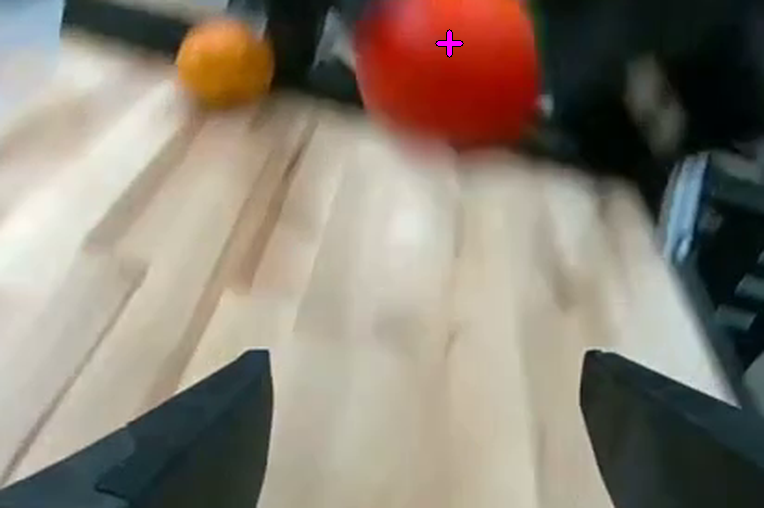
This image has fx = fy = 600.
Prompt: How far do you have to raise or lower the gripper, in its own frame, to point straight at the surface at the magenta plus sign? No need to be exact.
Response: up by 57 mm

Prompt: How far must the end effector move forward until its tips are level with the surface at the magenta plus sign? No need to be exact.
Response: 12 mm

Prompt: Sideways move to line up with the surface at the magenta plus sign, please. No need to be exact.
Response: right by 2 mm

